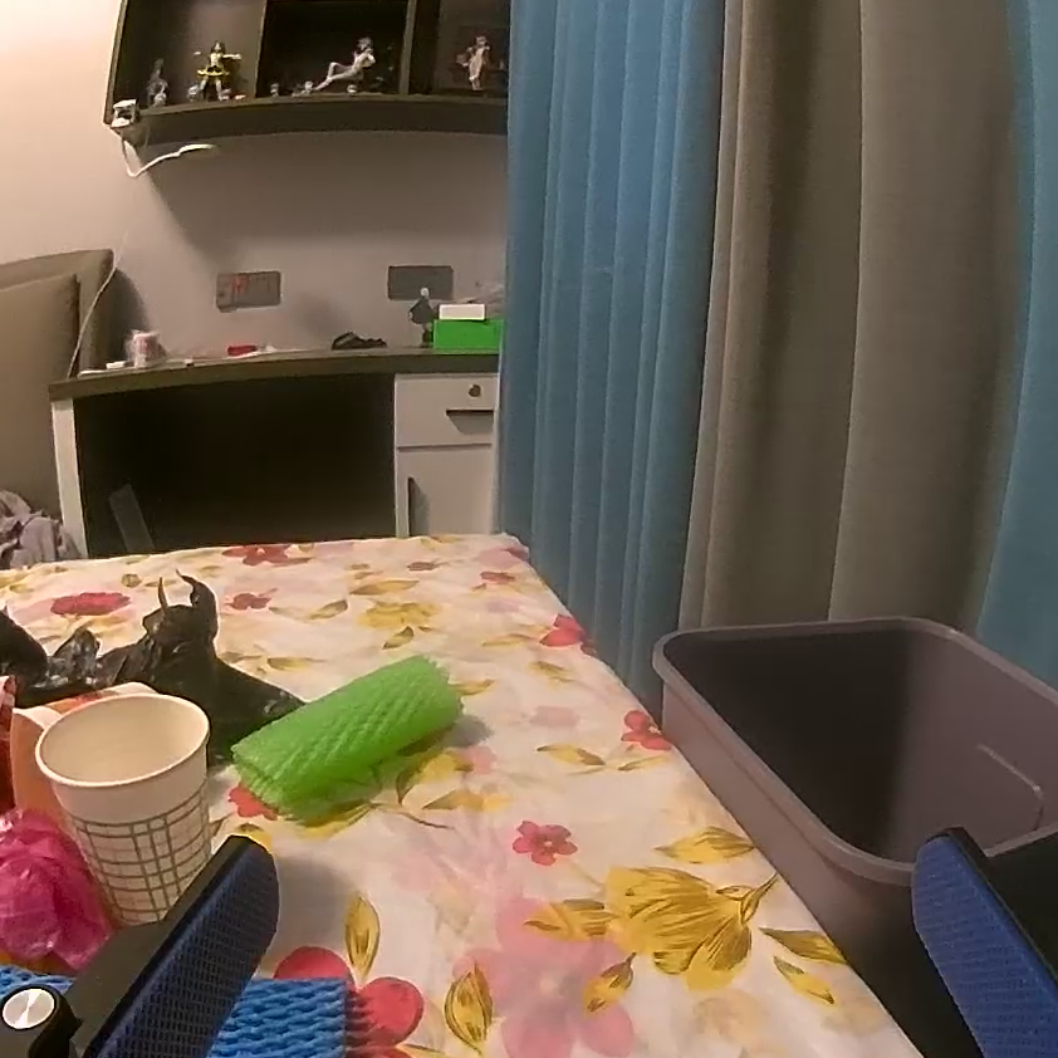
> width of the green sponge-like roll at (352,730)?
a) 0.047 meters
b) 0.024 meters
a
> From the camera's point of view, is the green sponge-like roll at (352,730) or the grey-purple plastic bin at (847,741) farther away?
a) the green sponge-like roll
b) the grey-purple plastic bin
b
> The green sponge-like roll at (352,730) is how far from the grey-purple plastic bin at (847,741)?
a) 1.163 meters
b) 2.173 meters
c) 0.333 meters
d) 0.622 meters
c
